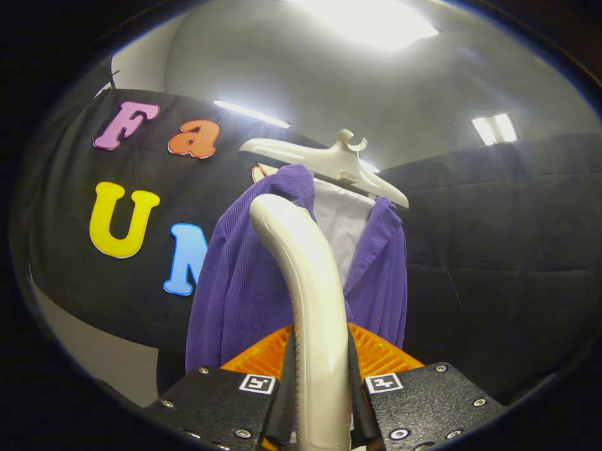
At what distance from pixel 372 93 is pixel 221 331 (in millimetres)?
2483

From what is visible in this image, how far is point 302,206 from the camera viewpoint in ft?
0.917

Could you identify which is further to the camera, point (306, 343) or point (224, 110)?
point (224, 110)

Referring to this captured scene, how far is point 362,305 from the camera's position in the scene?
0.979 feet

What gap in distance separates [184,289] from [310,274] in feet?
2.433

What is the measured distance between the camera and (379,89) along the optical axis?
1.642 metres

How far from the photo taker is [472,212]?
59.3 cm

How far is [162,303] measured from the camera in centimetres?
59.9

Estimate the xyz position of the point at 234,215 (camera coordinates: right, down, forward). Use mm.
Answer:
(-89, -17, 268)

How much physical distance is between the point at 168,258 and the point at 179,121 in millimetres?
697

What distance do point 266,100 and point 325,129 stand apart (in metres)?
0.888

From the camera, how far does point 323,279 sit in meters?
0.119

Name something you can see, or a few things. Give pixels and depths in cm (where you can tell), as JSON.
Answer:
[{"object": "white hanger", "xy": [327, 159]}, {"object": "purple corduroy jacket", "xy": [239, 289], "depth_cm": 23.1}, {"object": "garment steamer", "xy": [306, 284], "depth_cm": 11.7}, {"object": "black cloth wall", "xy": [512, 252]}]

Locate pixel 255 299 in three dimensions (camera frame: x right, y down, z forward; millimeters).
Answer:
(-59, 104, 240)

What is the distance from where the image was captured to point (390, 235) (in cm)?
33.5

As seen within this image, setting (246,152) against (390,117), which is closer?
(246,152)

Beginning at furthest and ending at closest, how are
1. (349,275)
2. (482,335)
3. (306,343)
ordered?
(482,335), (349,275), (306,343)

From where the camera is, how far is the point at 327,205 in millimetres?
326
